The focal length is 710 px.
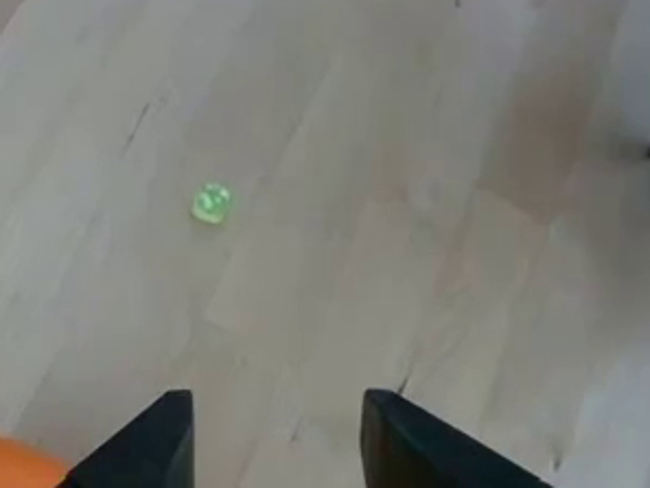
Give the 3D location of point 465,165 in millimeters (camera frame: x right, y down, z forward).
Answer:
(69, -39, 382)

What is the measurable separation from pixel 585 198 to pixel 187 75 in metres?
0.222

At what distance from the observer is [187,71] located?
33.2 centimetres

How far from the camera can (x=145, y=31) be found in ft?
1.078

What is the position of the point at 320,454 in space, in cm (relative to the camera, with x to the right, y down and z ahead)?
(-0.2, 9.1, 30.6)

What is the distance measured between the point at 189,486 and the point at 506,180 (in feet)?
1.064

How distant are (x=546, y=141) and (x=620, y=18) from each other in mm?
105

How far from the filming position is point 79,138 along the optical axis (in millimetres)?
301

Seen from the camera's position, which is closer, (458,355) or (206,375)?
(206,375)

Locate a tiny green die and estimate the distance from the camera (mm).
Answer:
[213,206], 318 mm

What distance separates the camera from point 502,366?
1.171 ft

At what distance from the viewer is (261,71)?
0.348 m

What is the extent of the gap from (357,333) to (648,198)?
199mm

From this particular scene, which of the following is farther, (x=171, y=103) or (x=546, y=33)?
(x=546, y=33)

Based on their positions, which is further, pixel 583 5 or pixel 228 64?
pixel 583 5

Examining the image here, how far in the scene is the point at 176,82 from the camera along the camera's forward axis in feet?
1.075

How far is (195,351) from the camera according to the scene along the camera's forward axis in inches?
11.64

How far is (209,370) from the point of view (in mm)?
296
